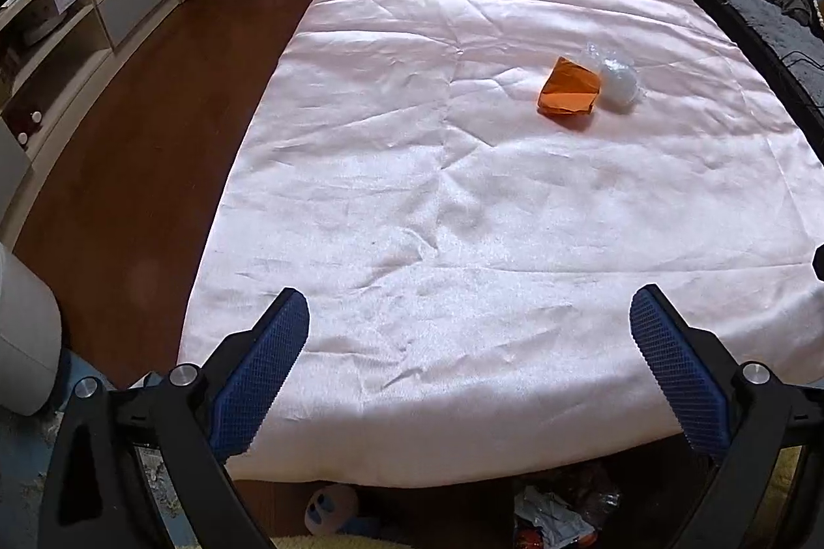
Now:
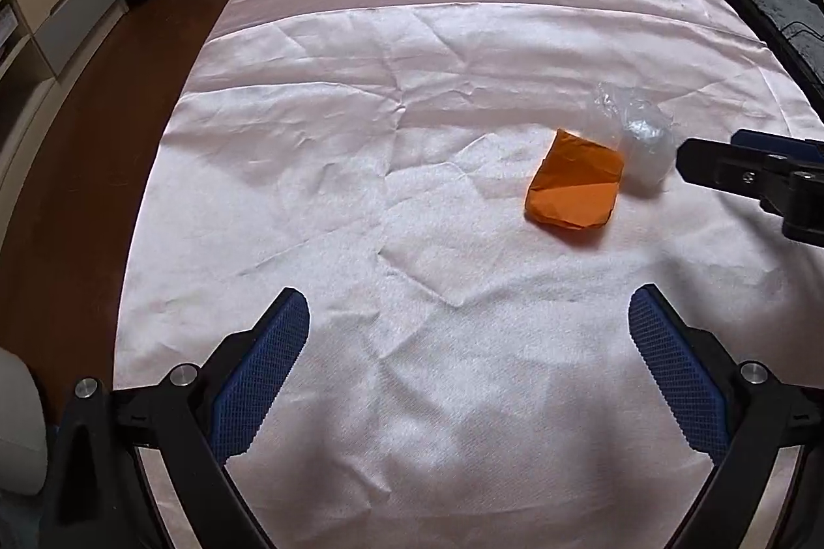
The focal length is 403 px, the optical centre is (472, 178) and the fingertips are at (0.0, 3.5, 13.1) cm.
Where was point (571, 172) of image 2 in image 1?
[567, 84]
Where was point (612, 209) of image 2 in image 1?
[592, 108]
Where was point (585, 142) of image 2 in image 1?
[576, 65]
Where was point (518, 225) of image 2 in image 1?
[532, 113]
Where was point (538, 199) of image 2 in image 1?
[546, 98]
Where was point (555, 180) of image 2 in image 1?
[557, 88]
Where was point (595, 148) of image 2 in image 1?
[582, 70]
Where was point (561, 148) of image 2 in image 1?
[561, 67]
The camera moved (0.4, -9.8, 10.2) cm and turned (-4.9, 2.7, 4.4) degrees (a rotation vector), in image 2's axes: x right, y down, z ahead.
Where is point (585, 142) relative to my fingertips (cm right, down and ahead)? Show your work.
Same point in image 1: (576, 65)
Lens distortion: too large to triangulate
Estimated depth ≈ 17.9 cm
Right of the camera ≈ 5.2 cm
Down from the camera ≈ -1.6 cm
Offset = (right, down, depth) − fingertips = (5.2, -1.6, 17.9) − (0.0, 3.5, 13.1) = (5.2, -5.1, 4.8) cm
Between the fingers? no
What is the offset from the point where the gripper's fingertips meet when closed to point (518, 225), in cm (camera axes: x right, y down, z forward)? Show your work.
Same point in image 1: (532, 113)
Lens distortion: small
Without the rotation = (532, 113) rotated by (4.9, -2.7, -4.4) degrees = (507, 74)
Parallax in y = 74 − 225 = -151 px
Pixels from centre = 74 − 178 = -104 px
Depth = (focal length × move down − pixels from centre × move ahead) / parallax = (403 × (-9.8) − (-104) × 10.2) / (-151) = (-3949.4 − (-1060.8)) / (-151) = -2888.6 / (-151) = 19.1 cm
Right of the camera = (x − centre x) × depth / focal length = (518 − 472) × 19.1 / 403 = 2.2 cm
Down from the camera = (y − centre y) × depth / focal length = (225 − 178) × 19.1 / 403 = 2.2 cm
Offset = (right, down, depth) − fingertips = (2.2, 2.2, 19.1) − (0.0, 3.5, 13.1) = (2.2, -1.3, 6.0) cm
Between the fingers? no
